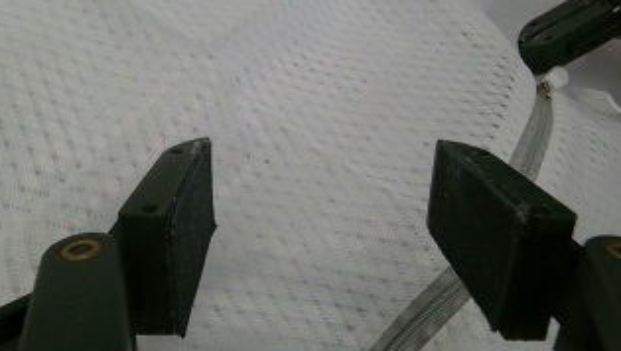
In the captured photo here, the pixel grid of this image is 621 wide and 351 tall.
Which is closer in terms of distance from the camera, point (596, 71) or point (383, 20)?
point (383, 20)

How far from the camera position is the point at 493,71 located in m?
0.23

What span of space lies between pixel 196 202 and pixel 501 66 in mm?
194

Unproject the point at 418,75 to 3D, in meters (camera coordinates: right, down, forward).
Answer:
(0.052, -0.048, 0.210)

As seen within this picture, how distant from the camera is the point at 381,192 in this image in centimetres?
17.6

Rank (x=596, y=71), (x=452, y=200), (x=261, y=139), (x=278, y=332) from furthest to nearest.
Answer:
1. (x=596, y=71)
2. (x=261, y=139)
3. (x=278, y=332)
4. (x=452, y=200)

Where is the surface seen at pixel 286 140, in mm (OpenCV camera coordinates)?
(-10, -14, 168)

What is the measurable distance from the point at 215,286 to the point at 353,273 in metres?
0.05

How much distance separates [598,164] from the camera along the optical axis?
229 mm

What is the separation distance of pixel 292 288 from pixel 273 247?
15 mm

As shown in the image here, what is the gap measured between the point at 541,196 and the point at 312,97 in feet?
0.39

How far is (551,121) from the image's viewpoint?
0.736ft

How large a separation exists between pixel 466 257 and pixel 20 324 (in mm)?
83

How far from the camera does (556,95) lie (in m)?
0.24

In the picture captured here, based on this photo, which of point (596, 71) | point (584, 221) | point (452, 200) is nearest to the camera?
point (452, 200)

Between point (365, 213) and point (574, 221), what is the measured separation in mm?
98

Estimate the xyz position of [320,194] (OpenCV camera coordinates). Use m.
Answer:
(0.003, 0.007, 0.164)

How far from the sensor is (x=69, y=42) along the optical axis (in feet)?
0.50

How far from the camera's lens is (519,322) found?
7.9cm

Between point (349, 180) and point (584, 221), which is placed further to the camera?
point (584, 221)

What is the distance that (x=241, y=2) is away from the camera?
18.9 cm

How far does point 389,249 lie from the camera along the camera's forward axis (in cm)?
16.5

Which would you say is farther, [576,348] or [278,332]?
[278,332]
